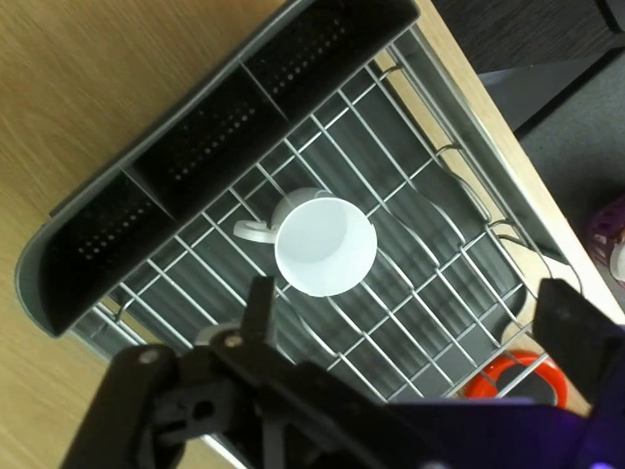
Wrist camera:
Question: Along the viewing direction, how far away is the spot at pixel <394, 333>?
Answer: 477 mm, roughly.

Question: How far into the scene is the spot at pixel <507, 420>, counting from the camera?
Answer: The camera is 90 mm from the spot at pixel <507, 420>.

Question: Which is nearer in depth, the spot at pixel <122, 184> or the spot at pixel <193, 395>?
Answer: The spot at pixel <193, 395>, I think.

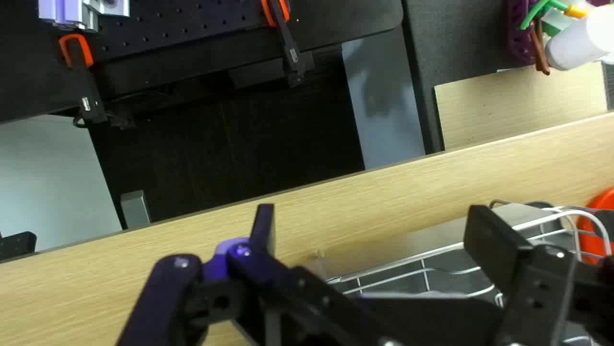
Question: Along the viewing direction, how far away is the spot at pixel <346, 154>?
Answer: 1272 mm, roughly.

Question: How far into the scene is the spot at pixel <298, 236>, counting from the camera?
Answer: The camera is 472 mm from the spot at pixel <298, 236>.

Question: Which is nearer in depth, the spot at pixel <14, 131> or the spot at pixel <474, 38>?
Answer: The spot at pixel <474, 38>, I think.

